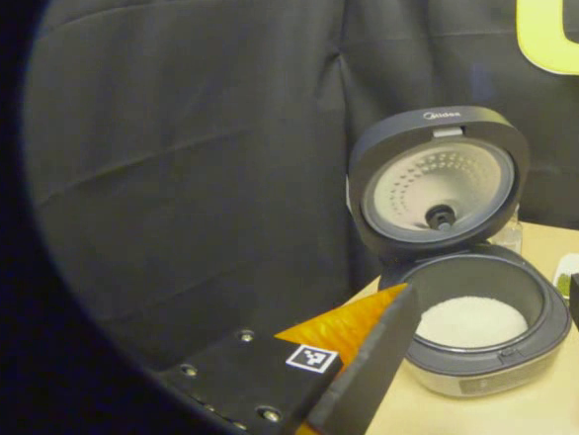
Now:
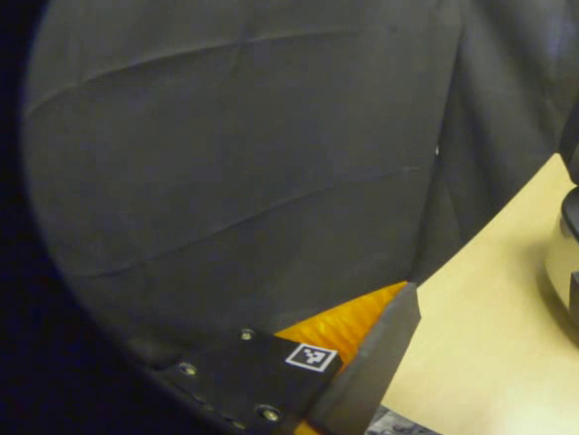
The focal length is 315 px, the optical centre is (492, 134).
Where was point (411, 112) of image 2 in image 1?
[314, 188]
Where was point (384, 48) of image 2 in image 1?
[277, 138]
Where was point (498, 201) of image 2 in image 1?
hidden
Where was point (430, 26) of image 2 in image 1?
[315, 109]
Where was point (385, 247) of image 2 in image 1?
[323, 305]
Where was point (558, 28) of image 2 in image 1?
[429, 91]
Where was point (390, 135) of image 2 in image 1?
[300, 211]
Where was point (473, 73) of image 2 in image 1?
hidden
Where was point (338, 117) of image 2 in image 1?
[251, 202]
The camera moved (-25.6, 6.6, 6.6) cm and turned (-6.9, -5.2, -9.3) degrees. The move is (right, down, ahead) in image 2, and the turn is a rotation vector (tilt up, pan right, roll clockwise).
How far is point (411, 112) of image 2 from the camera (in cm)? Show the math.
Same point in image 1: (314, 188)
Lens distortion: too large to triangulate
Depth ≈ 83.0 cm
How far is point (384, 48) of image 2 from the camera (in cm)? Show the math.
Same point in image 1: (277, 138)
Lens distortion: too large to triangulate
Depth ≈ 71.0 cm
